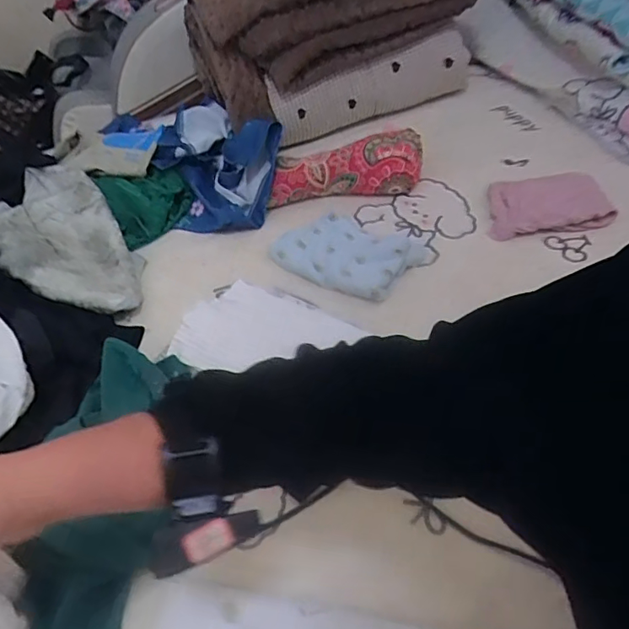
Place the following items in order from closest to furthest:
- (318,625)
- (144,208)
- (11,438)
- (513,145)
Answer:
(318,625) → (11,438) → (144,208) → (513,145)

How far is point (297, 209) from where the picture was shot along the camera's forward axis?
35.82 inches

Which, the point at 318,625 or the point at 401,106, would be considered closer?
the point at 318,625

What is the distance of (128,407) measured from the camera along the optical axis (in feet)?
1.907

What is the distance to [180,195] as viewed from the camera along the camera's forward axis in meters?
0.922

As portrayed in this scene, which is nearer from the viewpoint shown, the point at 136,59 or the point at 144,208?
the point at 144,208

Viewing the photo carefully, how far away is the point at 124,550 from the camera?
500mm

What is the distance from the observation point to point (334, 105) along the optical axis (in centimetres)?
101.2

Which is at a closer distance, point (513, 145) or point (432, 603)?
point (432, 603)

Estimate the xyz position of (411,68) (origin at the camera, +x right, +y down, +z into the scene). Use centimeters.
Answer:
(18.3, -46.7, 101.7)

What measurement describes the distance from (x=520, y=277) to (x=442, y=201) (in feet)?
0.637

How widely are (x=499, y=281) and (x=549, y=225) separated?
5.37 inches

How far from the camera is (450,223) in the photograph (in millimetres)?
835

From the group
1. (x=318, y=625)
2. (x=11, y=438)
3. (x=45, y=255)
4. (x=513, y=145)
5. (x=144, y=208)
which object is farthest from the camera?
(x=513, y=145)

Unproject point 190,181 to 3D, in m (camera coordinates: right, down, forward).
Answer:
(-0.216, -0.231, 0.930)

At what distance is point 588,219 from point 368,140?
361mm

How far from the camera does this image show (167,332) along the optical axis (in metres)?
0.740

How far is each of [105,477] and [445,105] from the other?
1.014m

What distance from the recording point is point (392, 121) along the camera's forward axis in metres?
1.092

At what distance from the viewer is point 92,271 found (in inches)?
30.30

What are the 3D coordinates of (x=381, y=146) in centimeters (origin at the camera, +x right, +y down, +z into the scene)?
(11.0, -27.5, 87.7)

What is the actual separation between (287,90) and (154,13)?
0.379 m

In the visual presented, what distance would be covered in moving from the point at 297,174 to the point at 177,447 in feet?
2.075
